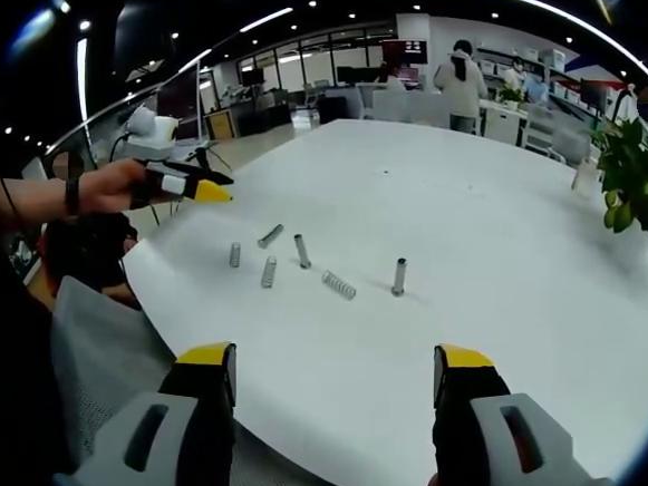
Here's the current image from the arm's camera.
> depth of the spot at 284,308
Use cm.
30.3 centimeters
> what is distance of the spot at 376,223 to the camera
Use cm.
41.5 centimeters
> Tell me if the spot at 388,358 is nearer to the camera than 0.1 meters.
no
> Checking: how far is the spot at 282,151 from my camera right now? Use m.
0.829 meters
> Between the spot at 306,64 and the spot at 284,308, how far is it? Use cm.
604.3 centimeters
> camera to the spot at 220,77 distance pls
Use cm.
456.5 centimeters
